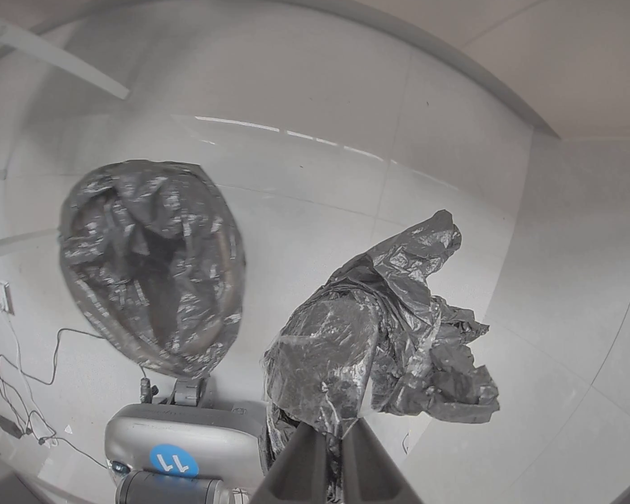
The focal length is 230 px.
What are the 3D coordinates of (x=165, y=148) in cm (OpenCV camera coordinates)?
(-30.9, -22.3, 42.8)

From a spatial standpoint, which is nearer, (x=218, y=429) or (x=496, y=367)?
(x=218, y=429)

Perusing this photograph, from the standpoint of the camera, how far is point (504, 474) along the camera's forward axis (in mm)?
360

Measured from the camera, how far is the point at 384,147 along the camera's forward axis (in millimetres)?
495

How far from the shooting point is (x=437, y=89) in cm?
48.0

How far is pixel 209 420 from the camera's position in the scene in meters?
0.344

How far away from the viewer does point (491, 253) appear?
595mm

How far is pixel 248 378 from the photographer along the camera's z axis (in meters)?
0.550

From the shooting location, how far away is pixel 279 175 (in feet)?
1.563

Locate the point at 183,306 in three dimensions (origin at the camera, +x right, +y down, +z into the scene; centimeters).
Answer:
(-15.8, 6.0, 25.4)

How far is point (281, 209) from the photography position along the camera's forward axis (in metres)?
0.490

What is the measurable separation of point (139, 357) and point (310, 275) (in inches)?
14.52

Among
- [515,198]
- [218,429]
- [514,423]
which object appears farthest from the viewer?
[515,198]

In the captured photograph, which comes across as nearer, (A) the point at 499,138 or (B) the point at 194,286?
(B) the point at 194,286

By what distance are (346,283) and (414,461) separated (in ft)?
3.828

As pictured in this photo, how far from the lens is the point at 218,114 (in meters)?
0.433

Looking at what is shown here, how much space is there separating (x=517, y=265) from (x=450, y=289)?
23.6 centimetres

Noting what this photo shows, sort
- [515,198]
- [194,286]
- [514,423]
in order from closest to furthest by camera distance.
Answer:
[194,286] → [514,423] → [515,198]

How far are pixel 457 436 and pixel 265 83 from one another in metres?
1.177

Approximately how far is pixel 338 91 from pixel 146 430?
775 millimetres

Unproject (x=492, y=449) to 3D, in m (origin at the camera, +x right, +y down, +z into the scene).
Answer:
(0.552, 0.591, 0.436)

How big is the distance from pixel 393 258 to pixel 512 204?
2.489 feet

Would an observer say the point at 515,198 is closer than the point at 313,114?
No
